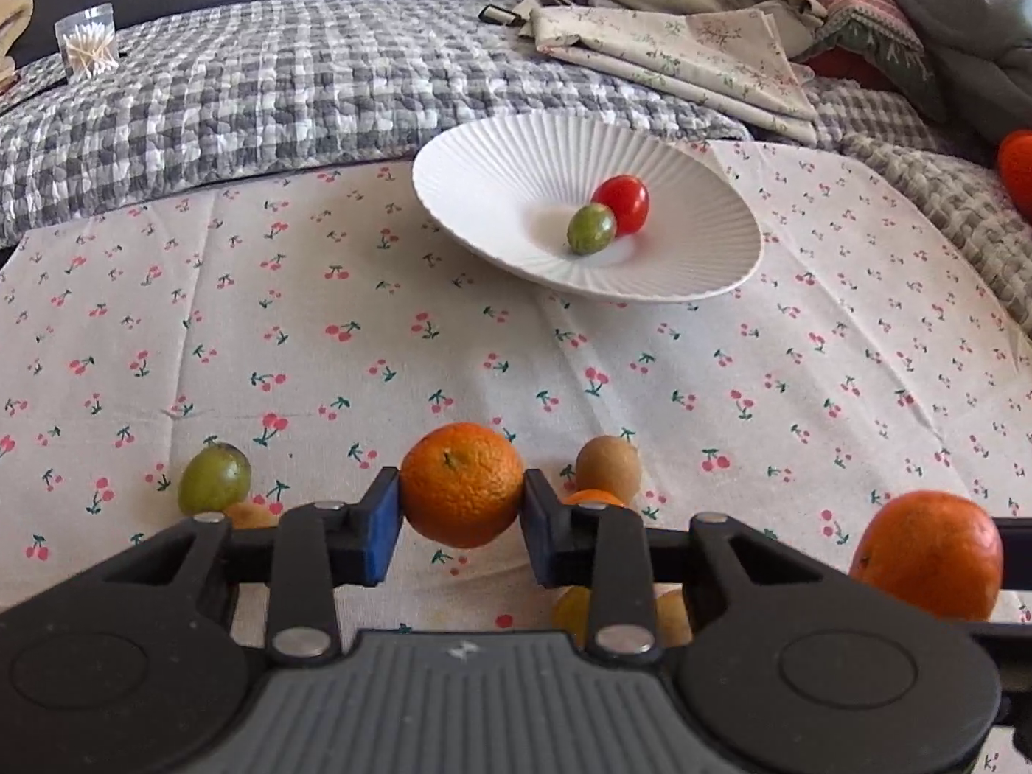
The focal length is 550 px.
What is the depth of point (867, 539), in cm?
9.1
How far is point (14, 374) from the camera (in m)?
0.244
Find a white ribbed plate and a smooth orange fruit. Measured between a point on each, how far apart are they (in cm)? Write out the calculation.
White ribbed plate: at (504, 183), depth ≈ 35.2 cm
Smooth orange fruit: at (463, 472), depth ≈ 13.6 cm
Difference across the image ≈ 14.4 cm
Depth difference = 35.2 - 13.6 = 21.6 cm
Distance = √(difference across the image² + depth difference²) = √(14.4² + 21.6²) = 26.0 cm
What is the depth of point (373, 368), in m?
0.263
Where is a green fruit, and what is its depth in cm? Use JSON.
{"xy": [217, 479], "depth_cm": 19.1}
